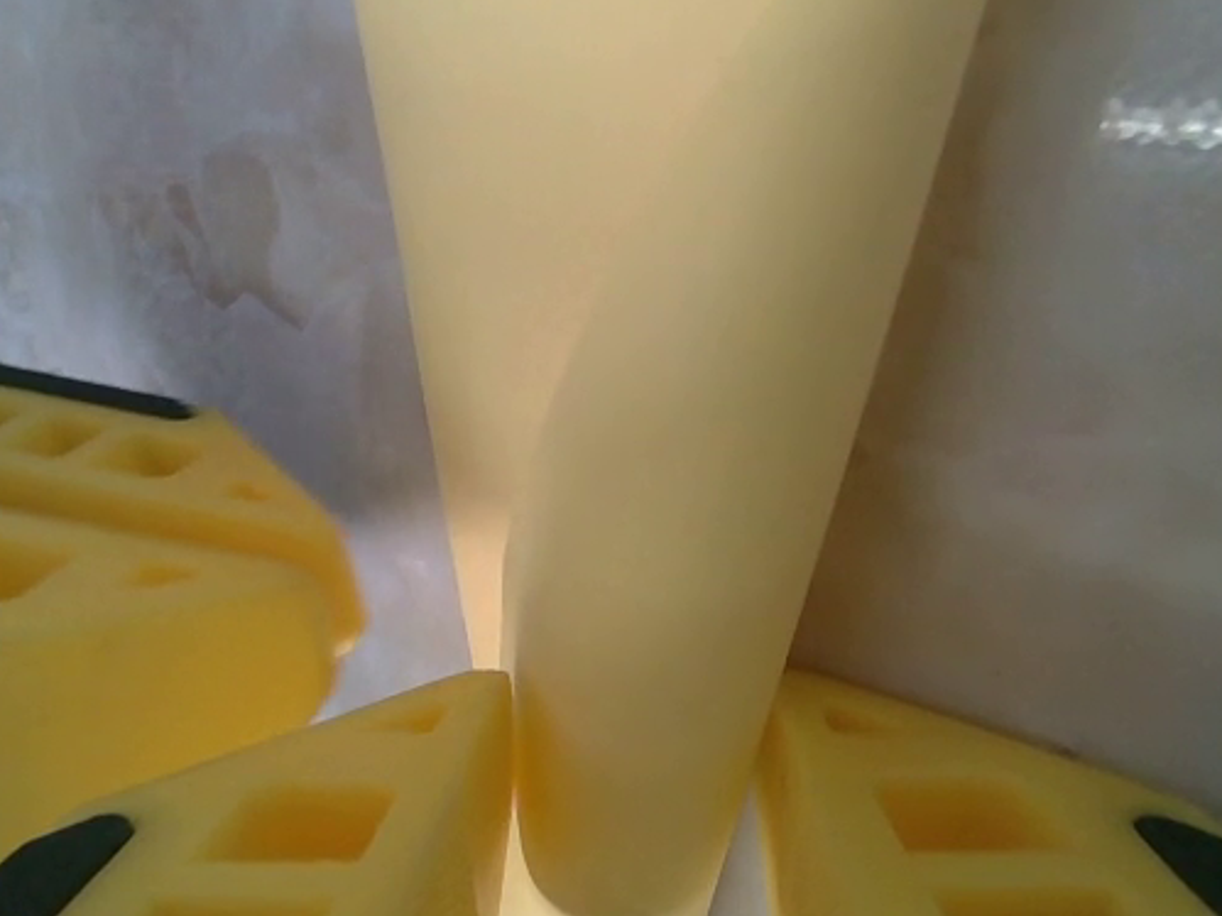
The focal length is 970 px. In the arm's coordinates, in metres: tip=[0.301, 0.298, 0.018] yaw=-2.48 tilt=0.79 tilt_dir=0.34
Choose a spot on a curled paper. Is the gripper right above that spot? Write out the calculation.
Curled paper: at (664, 67)
Spot straight below the gripper: (636, 717)
Error right in the image ≈ 0.002 m
Error up in the image ≈ 0.061 m
Image right, in the arm's axes = (cos(yaw), sin(yaw)) = (cos(-2.48), sin(-2.48)) = (-0.789, -0.614)
Image up, in the arm's axes = (-sin(yaw), cos(yaw)) = (0.614, -0.789)
Move = error right · image right + error up · image up = 0.002 · (-0.789, -0.614) + 0.061 · (0.614, -0.789) = (0.036, -0.049) m
Goal = tip + move = (0.301, 0.298) + (0.036, -0.049) = (0.337, 0.249) m
Distance to move = √(0.036² + (-0.049)²) = 0.061 m
Lined up (within 0.02 m)? 0.061 ≥ 0.02, so no
